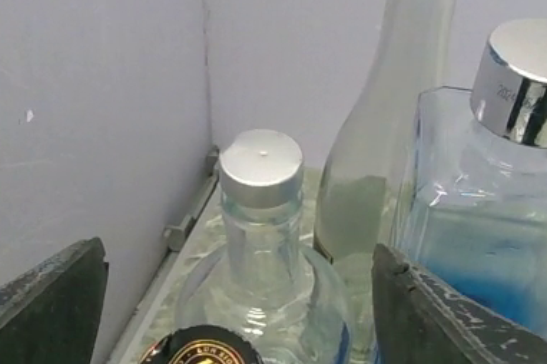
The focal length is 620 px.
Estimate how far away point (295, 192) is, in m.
0.24
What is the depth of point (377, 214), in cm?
35.0
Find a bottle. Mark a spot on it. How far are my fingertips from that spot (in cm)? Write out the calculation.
Where the fingertips would meet: at (237, 257), depth: about 14.9 cm
Bottle: at (262, 288), depth: about 28.0 cm
Forward = object depth - fingertip depth = 28.0 - 14.9 = 13.1 cm
Right of the fingertips: about 0.6 cm
Down from the fingertips: about 3.0 cm
Straight-line distance = sqrt(forward^2 + right^2 + down^2) = sqrt(13.1^2 + 0.6^2 + 3.0^2) = 13.5 cm
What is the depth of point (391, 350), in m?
0.12
